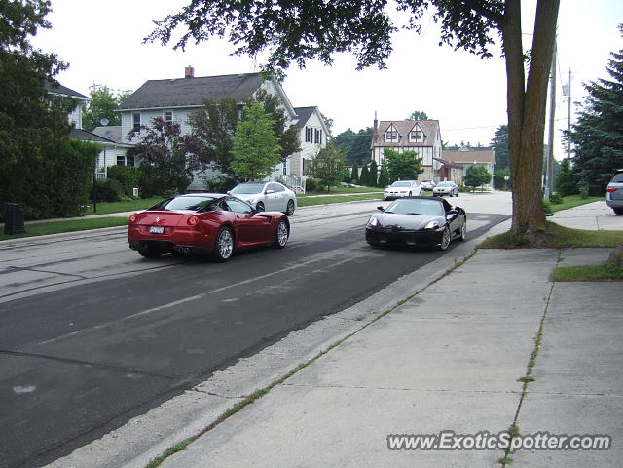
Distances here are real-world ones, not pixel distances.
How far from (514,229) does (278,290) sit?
7.13 m

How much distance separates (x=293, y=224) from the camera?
21.1 metres

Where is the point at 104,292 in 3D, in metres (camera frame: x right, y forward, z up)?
(-3.09, 8.75, -0.86)

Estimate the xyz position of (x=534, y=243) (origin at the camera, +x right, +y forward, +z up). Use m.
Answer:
(5.07, 13.29, -0.21)

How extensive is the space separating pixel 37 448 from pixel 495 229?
58.3 feet

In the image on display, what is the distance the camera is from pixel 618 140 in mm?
35469

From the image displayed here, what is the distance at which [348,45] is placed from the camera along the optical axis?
1823 cm

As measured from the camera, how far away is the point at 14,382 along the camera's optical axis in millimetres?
4945

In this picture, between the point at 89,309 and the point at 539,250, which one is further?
the point at 539,250

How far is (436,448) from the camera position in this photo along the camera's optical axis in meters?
3.58

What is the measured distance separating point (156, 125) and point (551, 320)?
3431 cm

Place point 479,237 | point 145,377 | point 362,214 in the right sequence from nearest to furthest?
point 145,377 → point 479,237 → point 362,214

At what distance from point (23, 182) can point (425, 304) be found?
1767cm

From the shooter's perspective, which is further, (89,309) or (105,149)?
(105,149)

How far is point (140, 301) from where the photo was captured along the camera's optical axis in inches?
319

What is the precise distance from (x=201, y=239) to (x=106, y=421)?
7039 millimetres

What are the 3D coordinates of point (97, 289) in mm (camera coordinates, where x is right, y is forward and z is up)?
(-3270, 8969, -842)

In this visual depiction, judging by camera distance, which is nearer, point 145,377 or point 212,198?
point 145,377

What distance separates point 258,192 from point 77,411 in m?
19.9

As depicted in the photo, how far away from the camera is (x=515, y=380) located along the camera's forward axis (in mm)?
4699

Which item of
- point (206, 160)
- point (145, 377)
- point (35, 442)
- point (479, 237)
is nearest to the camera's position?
point (35, 442)

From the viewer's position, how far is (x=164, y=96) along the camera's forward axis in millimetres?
48438

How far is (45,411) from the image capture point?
173 inches
